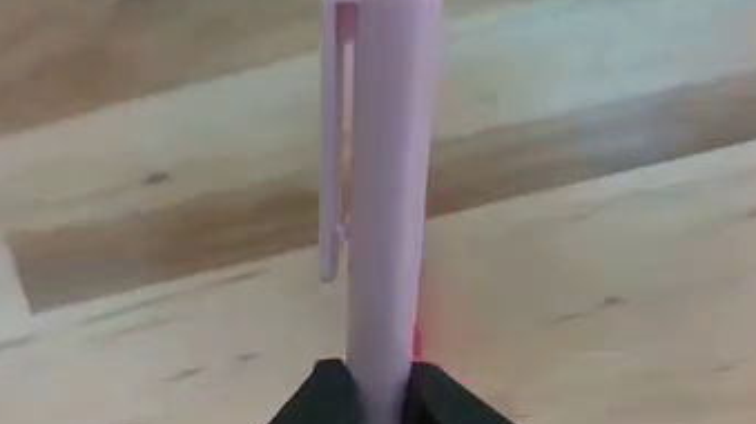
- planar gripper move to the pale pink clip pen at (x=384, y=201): 0.00 m to the left, 0.03 m up
